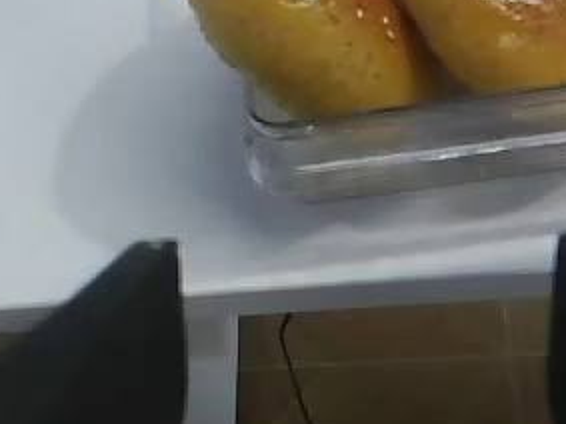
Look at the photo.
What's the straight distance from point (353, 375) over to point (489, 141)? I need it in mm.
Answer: 855 millimetres
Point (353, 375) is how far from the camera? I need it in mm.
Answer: 1080 millimetres
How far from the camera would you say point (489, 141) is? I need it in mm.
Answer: 247 millimetres
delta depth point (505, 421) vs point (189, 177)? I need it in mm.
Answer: 725 millimetres
